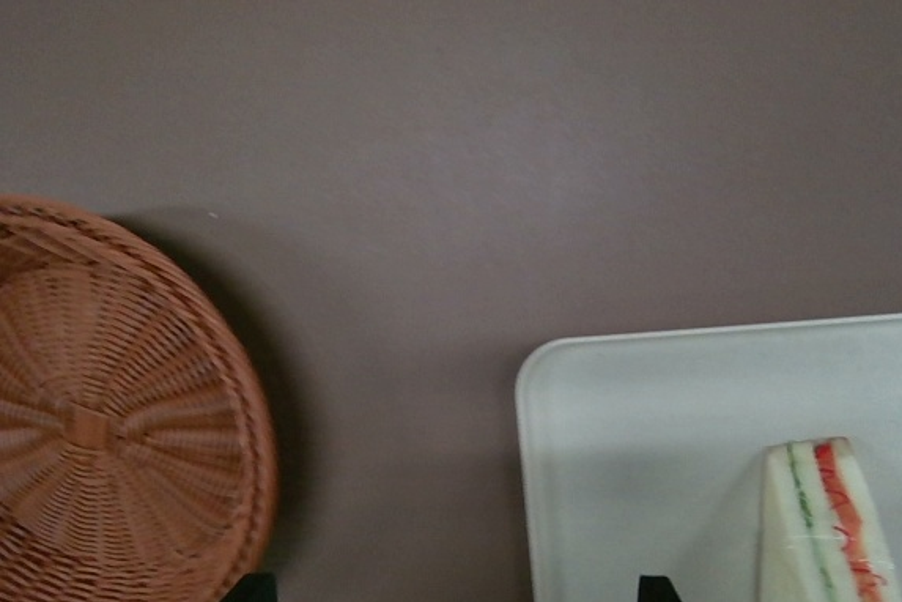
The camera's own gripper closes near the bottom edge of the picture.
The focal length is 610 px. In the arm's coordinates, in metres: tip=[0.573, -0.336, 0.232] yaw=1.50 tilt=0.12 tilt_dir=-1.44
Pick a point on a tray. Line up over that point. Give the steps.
Tray: pixel (661, 475)
Spot straight below the gripper: (528, 401)
Error right in the image ≈ 0.085 m
Error up in the image ≈ -0.048 m
Image right, in the arm's axes = (cos(yaw), sin(yaw)) = (cos(1.50), sin(1.50)) = (0.071, 0.997)
Image up, in the arm's axes = (-sin(yaw), cos(yaw)) = (-0.997, 0.071)
Move = error right * image right + error up * image up = 0.085 * (0.071, 0.997) + (-0.048) * (-0.997, 0.071) = (0.054, 0.081) m
Target = tip + move = (0.573, -0.336) + (0.054, 0.081) = (0.627, -0.255) m
Distance to move = sqrt(0.054^2 + 0.081^2) = 0.097 m
Lined up already (within 0.02 m)? 0.097 >= 0.02, so no
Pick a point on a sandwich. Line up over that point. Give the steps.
Sandwich: pixel (835, 569)
Spot straight below the gripper: (528, 401)
Error right in the image ≈ 0.168 m
Error up in the image ≈ -0.076 m
Image right, in the arm's axes = (cos(yaw), sin(yaw)) = (cos(1.50), sin(1.50)) = (0.071, 0.997)
Image up, in the arm's axes = (-sin(yaw), cos(yaw)) = (-0.997, 0.071)
Move = error right * image right + error up * image up = 0.168 * (0.071, 0.997) + (-0.076) * (-0.997, 0.071) = (0.088, 0.162) m
Target = tip + move = (0.573, -0.336) + (0.088, 0.162) = (0.661, -0.174) m
Distance to move = sqrt(0.088^2 + 0.162^2) = 0.184 m
Lined up already (within 0.02 m)? 0.184 >= 0.02, so no
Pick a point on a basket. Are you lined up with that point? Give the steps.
Basket: pixel (110, 475)
Spot straight below the gripper: (528, 401)
Error right in the image ≈ -0.285 m
Error up in the image ≈ -0.052 m
Image right, in the arm's axes = (cos(yaw), sin(yaw)) = (cos(1.50), sin(1.50)) = (0.071, 0.997)
Image up, in the arm's axes = (-sin(yaw), cos(yaw)) = (-0.997, 0.071)
Move = error right * image right + error up * image up = -0.285 * (0.071, 0.997) + (-0.052) * (-0.997, 0.071) = (0.032, -0.288) m
Target = tip + move = (0.573, -0.336) + (0.032, -0.288) = (0.605, -0.624) m
Distance to move = sqrt(0.032^2 + (-0.288)^2) = 0.290 m
Lined up (within 0.02 m)? 0.290 >= 0.02, so no
